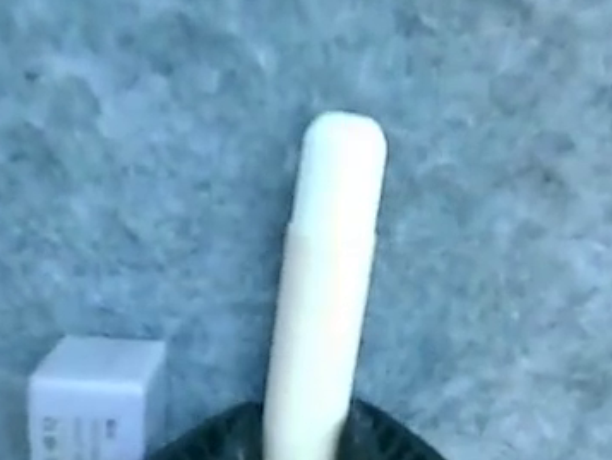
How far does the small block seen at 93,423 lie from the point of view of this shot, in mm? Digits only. 102
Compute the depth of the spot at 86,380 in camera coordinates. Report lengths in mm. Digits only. 103
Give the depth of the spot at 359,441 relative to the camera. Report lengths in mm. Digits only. 105
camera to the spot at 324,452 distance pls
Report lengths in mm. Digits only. 109
